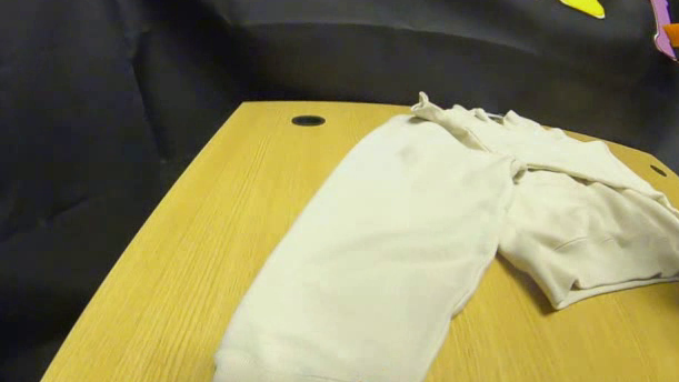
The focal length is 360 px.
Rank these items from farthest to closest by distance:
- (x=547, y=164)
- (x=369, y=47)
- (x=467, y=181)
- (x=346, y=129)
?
(x=369, y=47) > (x=346, y=129) > (x=547, y=164) > (x=467, y=181)

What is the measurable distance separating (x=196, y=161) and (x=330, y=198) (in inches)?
7.09

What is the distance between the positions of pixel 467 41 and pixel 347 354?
657 millimetres

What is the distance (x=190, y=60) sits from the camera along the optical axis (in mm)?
623

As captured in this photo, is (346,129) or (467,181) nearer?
(467,181)

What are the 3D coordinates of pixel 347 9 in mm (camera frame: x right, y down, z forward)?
(34, -383, 583)

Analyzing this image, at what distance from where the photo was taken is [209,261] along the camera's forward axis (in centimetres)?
23.2

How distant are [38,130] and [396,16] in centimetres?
66.4

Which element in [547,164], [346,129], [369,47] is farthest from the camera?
[369,47]

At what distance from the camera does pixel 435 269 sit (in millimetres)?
230

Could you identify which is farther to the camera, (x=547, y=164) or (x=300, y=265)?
(x=547, y=164)

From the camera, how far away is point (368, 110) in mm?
607

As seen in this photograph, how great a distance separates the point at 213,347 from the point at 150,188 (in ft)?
1.966

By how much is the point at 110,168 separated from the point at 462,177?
596mm

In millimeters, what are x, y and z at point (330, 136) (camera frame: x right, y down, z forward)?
(-10, -84, 473)

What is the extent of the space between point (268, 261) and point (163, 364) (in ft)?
0.332

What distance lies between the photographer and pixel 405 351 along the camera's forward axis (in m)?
0.169

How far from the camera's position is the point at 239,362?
149 mm

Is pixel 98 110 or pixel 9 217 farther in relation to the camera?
pixel 98 110

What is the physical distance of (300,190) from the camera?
0.330m

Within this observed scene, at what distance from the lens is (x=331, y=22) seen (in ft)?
1.953

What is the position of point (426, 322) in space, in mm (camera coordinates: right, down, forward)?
(53, 83, 188)

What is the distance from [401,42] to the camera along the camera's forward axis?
2.014ft
